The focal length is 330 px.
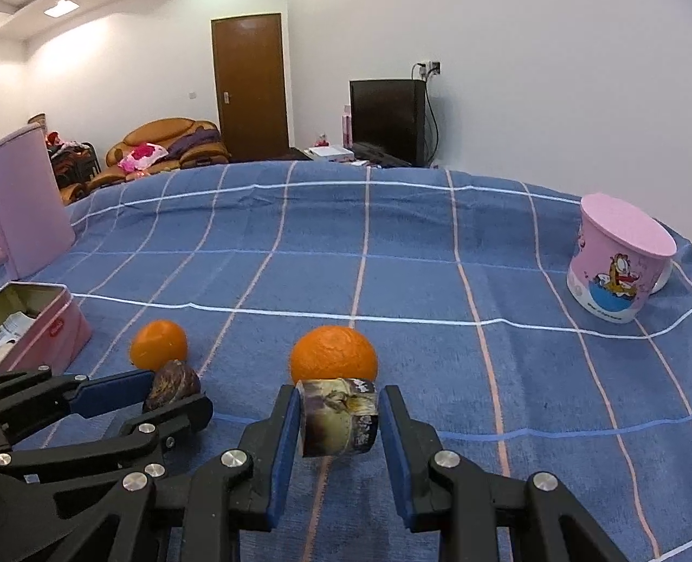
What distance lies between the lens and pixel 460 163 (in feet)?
4.625

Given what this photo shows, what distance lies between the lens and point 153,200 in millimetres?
383

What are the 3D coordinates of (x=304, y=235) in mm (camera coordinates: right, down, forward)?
(-42, -46, 334)

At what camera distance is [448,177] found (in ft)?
1.113

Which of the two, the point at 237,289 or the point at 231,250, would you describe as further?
the point at 231,250

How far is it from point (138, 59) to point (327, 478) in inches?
181.43

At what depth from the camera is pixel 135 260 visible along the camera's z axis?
12.72 inches

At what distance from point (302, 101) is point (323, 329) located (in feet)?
13.115

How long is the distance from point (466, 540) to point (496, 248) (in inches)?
11.87

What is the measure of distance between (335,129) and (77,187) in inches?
106.76

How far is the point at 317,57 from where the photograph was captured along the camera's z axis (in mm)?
2727

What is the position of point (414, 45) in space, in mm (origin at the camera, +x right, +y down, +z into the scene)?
(367, -1259, 1421)

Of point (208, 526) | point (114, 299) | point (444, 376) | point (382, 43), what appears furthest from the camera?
point (382, 43)

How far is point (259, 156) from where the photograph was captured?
4137 mm

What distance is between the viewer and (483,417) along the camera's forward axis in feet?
0.512

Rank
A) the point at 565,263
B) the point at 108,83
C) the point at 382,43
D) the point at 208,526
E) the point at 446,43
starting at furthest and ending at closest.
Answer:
the point at 108,83 → the point at 382,43 → the point at 446,43 → the point at 565,263 → the point at 208,526

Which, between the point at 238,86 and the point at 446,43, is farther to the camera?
the point at 238,86

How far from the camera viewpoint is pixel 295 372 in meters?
0.163

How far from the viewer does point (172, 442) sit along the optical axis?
4.47 inches

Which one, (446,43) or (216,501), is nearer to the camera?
(216,501)

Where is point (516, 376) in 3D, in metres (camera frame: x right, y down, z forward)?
(0.104, 0.056, 0.177)

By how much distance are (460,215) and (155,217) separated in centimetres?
36.5

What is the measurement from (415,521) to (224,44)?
4.590 m
